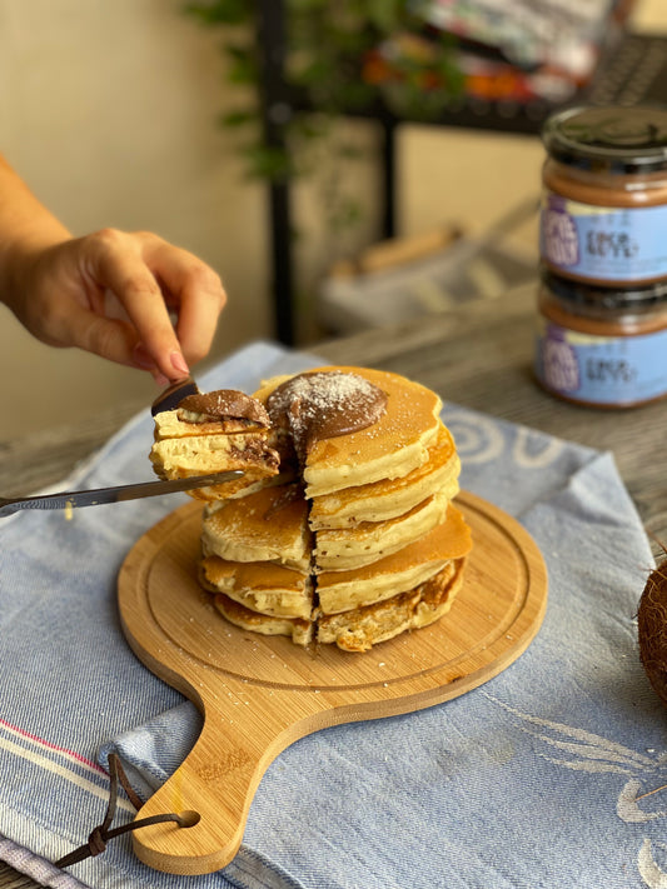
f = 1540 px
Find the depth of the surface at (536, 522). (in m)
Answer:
0.788 m
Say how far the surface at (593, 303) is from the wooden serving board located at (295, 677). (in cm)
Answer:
30.7 cm
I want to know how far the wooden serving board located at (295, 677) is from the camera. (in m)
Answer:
0.680 m
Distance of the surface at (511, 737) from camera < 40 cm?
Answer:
no
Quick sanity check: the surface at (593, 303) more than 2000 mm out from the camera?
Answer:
no
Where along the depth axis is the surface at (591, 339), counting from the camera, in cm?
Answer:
87.5 cm
